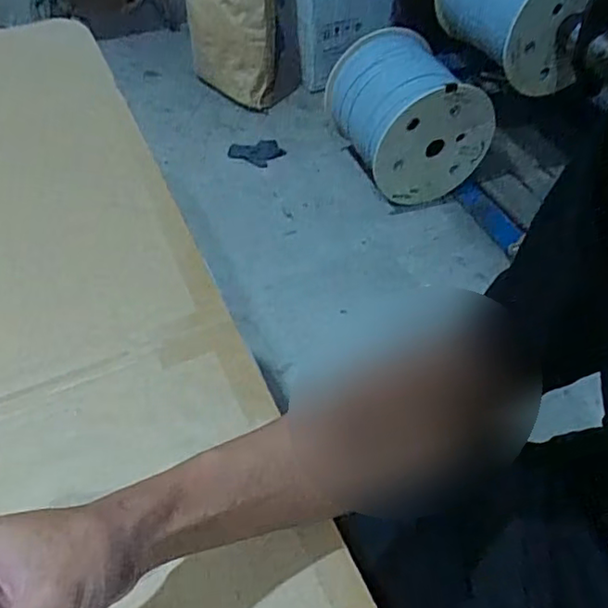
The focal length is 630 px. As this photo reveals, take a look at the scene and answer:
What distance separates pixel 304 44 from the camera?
205.0cm

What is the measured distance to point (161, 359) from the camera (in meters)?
0.52

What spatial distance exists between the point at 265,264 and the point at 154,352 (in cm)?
108.9

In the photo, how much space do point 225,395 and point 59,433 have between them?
0.13 m

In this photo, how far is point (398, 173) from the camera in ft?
5.47

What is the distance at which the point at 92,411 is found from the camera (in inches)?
19.48

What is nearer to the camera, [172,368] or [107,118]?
[172,368]

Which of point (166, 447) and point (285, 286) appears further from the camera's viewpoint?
point (285, 286)

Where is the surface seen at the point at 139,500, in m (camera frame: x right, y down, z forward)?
(-0.090, 0.107, 0.346)

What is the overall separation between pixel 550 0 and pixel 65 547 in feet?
5.14

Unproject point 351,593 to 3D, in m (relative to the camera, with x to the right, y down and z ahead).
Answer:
(0.030, 0.182, 0.398)

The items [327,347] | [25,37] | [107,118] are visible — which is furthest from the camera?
[327,347]

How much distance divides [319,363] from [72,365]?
2.950ft

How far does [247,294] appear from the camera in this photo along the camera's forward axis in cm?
152.9

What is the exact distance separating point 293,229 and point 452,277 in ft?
1.44

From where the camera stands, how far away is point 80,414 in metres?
0.49

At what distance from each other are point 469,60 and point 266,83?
0.66 meters

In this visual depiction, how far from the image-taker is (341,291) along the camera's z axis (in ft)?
5.08

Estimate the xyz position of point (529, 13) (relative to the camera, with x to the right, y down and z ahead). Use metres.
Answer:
(0.521, -0.670, 1.463)

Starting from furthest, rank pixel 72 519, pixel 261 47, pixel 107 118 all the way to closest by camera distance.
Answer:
pixel 261 47 > pixel 107 118 > pixel 72 519

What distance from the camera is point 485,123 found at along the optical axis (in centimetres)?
164.5

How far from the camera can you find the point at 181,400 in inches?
19.58
